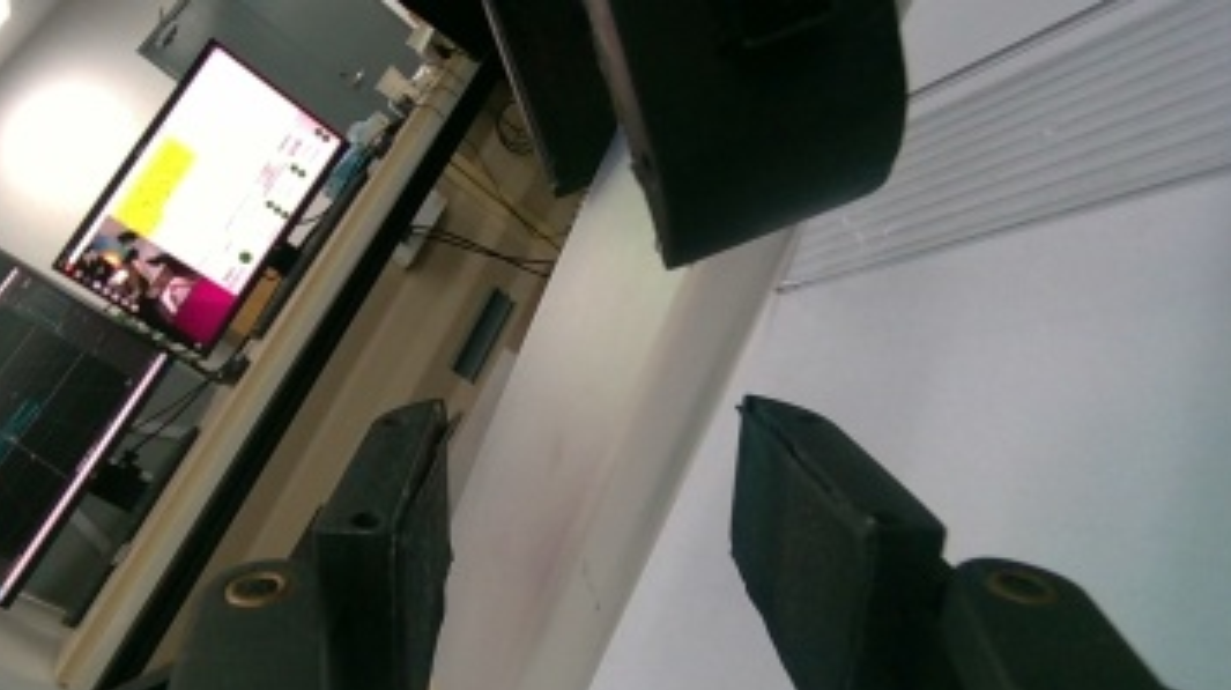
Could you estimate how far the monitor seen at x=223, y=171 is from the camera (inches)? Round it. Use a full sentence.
Relative to the camera, the monitor seen at x=223, y=171 sits at a depth of 67 inches.
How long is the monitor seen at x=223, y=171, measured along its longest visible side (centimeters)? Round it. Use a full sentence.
Lengthwise, the monitor seen at x=223, y=171 comes in at around 60 centimeters.
